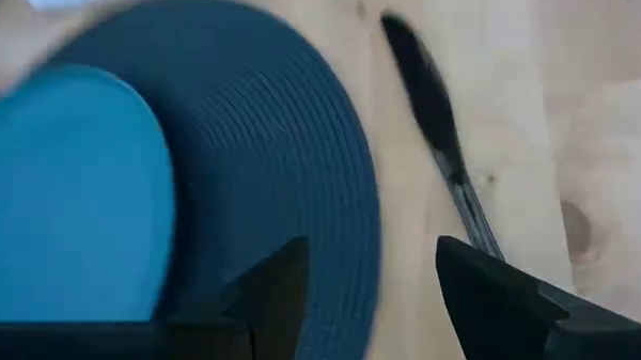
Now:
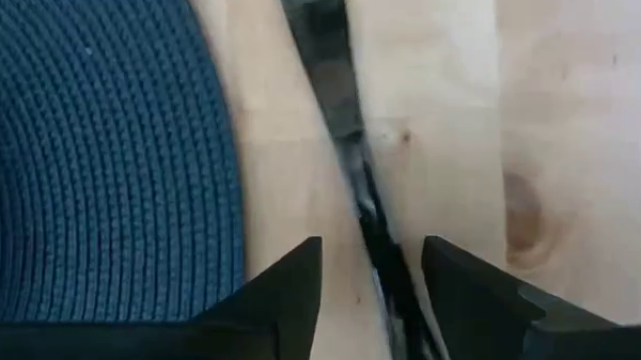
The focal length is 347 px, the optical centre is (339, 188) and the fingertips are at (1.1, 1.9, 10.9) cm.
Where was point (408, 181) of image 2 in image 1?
[494, 206]
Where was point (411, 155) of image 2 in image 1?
[495, 190]
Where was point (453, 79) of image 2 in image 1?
[521, 144]
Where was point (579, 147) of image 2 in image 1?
[611, 185]
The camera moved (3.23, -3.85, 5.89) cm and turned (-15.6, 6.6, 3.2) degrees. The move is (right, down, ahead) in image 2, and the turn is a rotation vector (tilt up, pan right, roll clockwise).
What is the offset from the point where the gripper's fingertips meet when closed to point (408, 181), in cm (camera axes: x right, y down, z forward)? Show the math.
In image 1: (494, 206)
Lens distortion: small
With the camera's turn undone = (494, 206) rotated by (15.6, -6.6, -3.2) degrees = (449, 104)
Parallax in y = 104 - 181 = -77 px
Pixels from centre = 104 - 188 = -84 px
Depth = (focal length × move down - pixels from centre × move ahead) / parallax = (347 × (-3.85) - (-84) × 5.89) / (-77) = (-1335.95 - (-494.76)) / (-77) = -841.19 / (-77) = 10.9 cm
Right of the camera = (x - centre x) × depth / focal length = (408 - 339) × 10.9 / 347 = 2.2 cm
Down from the camera = (y - centre y) × depth / focal length = (181 - 188) × 10.9 / 347 = -0.2 cm
Offset = (right, down, depth) - fingertips = (2.2, -0.2, 10.9) - (1.1, 1.9, 10.9) = (1.1, -2.1, 0.0) cm
Between the fingers? no
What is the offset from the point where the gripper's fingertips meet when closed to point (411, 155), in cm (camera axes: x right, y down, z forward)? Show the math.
In image 1: (495, 190)
Lens distortion: small
With the camera's turn undone = (495, 190) rotated by (15.6, -6.6, -3.2) degrees = (451, 88)
Parallax in y = 88 - 155 = -67 px
Pixels from centre = 88 - 188 = -100 px
Depth = (focal length × move down - pixels from centre × move ahead) / parallax = (347 × (-3.85) - (-100) × 5.89) / (-67) = (-1335.95 - (-589)) / (-67) = -746.95 / (-67) = 11.1 cm
Right of the camera = (x - centre x) × depth / focal length = (411 - 339) × 11.1 / 347 = 2.3 cm
Down from the camera = (y - centre y) × depth / focal length = (155 - 188) × 11.1 / 347 = -1.1 cm
Offset = (right, down, depth) - fingertips = (2.3, -1.1, 11.1) - (1.1, 1.9, 10.9) = (1.2, -3.0, 0.2) cm
Between the fingers? no
